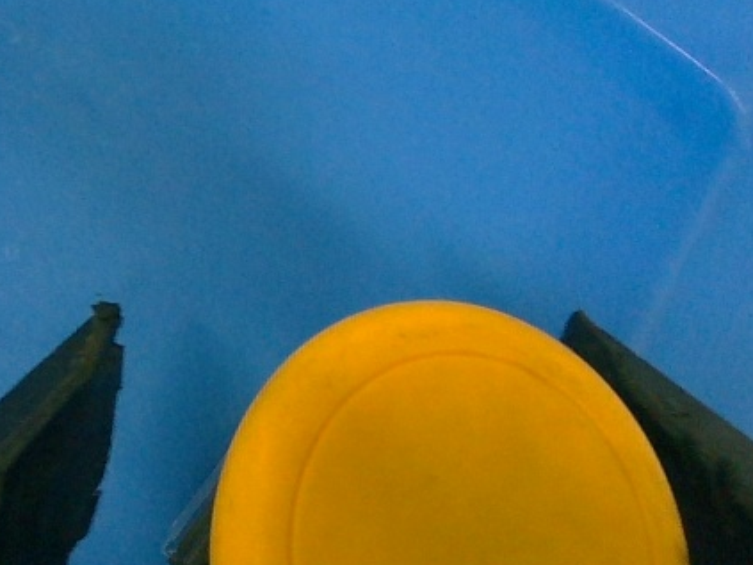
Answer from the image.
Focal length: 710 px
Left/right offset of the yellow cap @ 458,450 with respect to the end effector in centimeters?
1.0 centimetres to the right.

